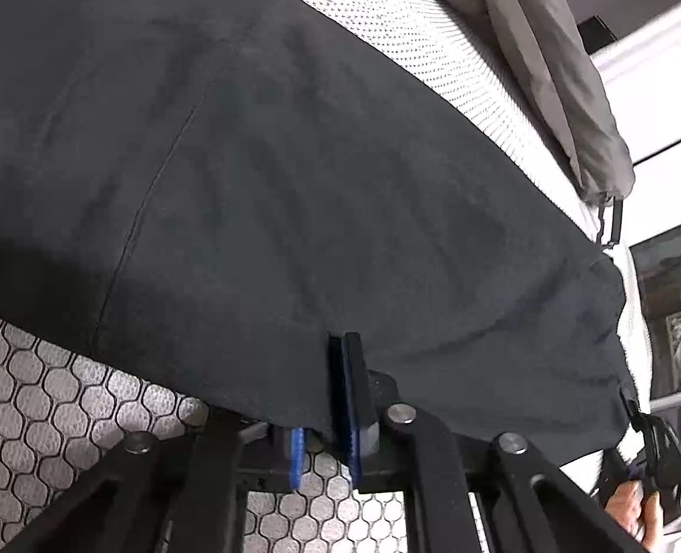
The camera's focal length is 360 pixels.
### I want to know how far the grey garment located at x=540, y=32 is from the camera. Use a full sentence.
Seen from the camera, the grey garment located at x=540, y=32 lies at a depth of 40.2 centimetres.

